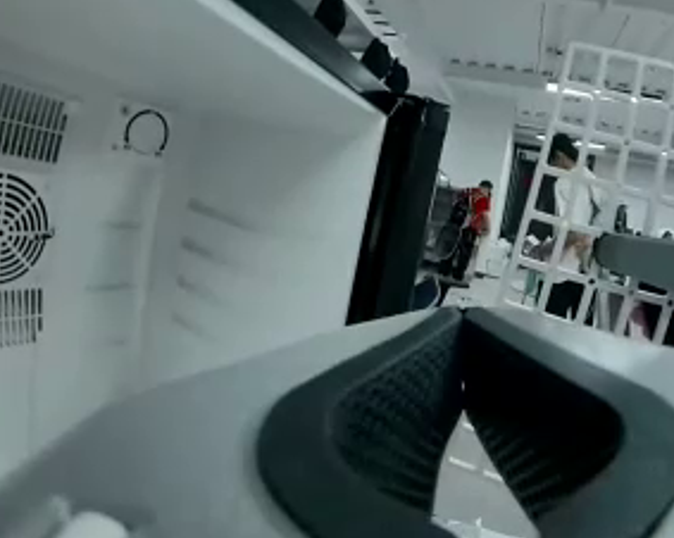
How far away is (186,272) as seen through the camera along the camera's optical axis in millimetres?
392

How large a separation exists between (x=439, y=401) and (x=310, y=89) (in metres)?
0.19

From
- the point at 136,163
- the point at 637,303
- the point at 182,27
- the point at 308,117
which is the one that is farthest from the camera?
the point at 136,163

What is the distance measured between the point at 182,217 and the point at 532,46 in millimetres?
3797

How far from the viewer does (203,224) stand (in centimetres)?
37.5

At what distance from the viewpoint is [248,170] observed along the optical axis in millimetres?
341

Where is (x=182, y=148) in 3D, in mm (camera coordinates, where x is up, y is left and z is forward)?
(111, 162, 361)

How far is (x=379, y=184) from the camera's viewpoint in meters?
0.31

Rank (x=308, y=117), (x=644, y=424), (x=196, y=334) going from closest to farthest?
(x=644, y=424), (x=308, y=117), (x=196, y=334)

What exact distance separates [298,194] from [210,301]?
5.77 inches

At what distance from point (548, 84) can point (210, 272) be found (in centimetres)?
400.4

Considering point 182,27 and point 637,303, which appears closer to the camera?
point 182,27

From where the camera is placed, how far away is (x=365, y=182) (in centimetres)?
29.8

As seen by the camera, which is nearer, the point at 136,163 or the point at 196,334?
the point at 136,163

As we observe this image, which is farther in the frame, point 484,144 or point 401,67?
point 484,144

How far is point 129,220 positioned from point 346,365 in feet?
1.11

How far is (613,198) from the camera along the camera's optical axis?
0.606ft

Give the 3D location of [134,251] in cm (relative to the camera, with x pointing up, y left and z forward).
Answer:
(0.7, 20.2, 37.0)

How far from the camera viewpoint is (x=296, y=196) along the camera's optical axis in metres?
0.33

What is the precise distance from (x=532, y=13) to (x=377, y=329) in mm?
3347

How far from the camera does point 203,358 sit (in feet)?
1.31

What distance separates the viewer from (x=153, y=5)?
0.398 feet

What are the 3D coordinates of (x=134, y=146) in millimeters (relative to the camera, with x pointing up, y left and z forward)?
(99, 195, 327)
